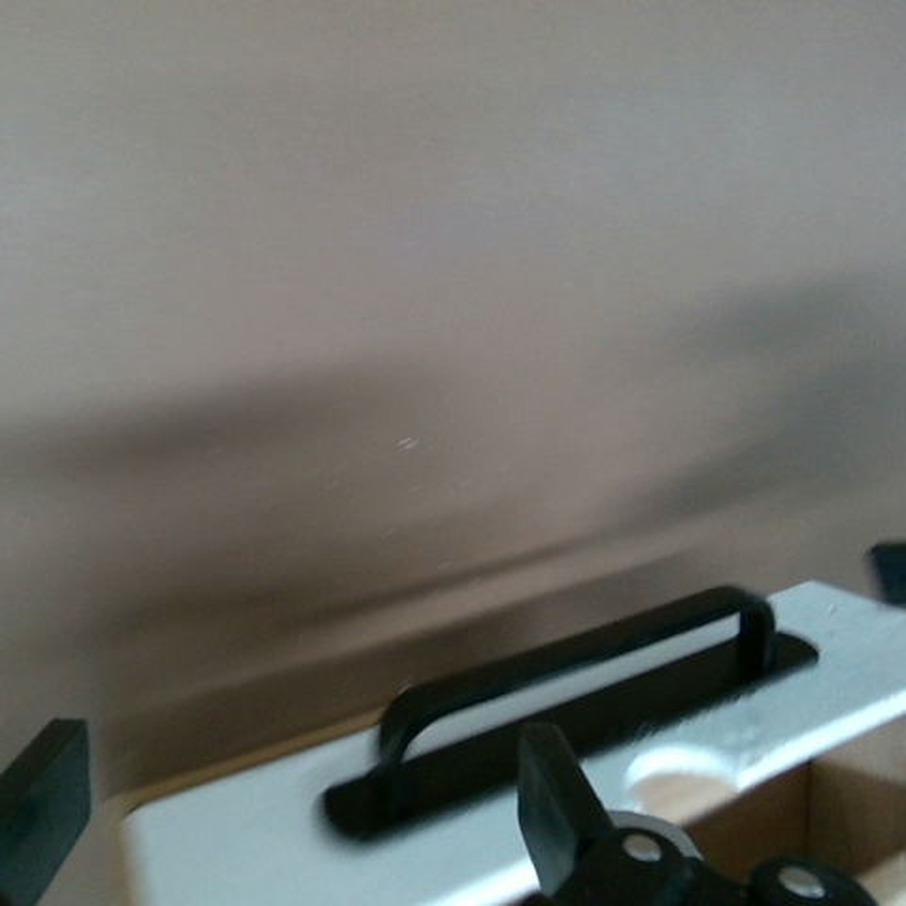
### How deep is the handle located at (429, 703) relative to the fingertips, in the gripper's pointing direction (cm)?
11.9

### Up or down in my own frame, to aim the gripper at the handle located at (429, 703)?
down

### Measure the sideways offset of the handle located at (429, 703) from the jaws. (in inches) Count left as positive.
-1.6

